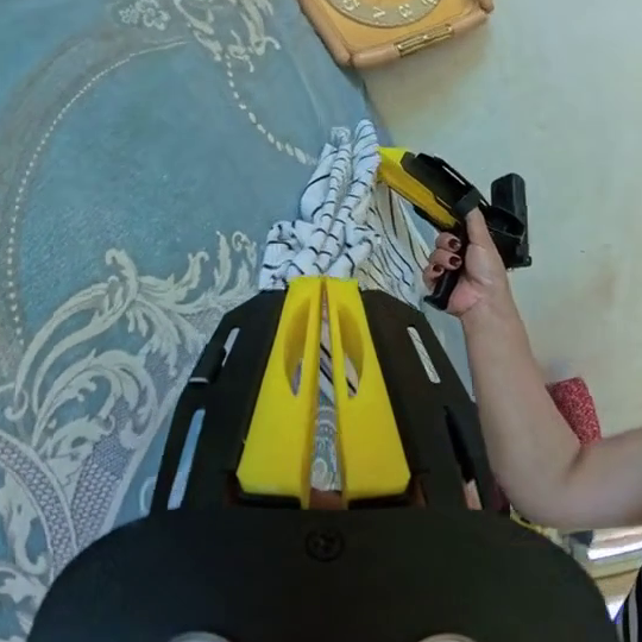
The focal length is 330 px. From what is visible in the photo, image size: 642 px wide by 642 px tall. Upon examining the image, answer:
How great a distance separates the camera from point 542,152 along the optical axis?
26.01 inches

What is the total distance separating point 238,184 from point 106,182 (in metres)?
0.12

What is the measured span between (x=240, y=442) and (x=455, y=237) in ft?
1.11

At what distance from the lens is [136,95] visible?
0.565ft

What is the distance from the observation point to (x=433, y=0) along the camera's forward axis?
45.4 cm

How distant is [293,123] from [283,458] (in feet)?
1.25

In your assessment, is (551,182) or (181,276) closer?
(181,276)

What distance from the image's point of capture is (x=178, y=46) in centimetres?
20.7

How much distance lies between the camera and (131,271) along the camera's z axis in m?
0.17

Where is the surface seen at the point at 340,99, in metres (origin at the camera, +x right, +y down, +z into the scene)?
(0.034, -0.385, 0.501)

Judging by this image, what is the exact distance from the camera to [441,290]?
13.70 inches

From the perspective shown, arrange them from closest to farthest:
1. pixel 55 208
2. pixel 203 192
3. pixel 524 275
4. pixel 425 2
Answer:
1. pixel 55 208
2. pixel 203 192
3. pixel 425 2
4. pixel 524 275

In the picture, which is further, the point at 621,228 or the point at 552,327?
the point at 552,327

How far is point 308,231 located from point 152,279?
5.78 inches

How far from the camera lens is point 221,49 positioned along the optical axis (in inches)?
10.01

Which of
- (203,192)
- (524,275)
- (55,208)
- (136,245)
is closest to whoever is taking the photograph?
(55,208)

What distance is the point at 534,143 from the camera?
0.65 m

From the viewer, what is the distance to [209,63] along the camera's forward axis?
23.8 centimetres

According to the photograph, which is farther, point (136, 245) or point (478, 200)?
point (478, 200)

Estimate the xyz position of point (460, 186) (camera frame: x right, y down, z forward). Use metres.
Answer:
(0.153, -0.145, 0.325)

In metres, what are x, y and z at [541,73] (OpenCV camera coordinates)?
(0.515, -0.560, 0.529)

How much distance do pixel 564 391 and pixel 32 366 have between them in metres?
1.40

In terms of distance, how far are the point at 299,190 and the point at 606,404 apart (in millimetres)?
1795
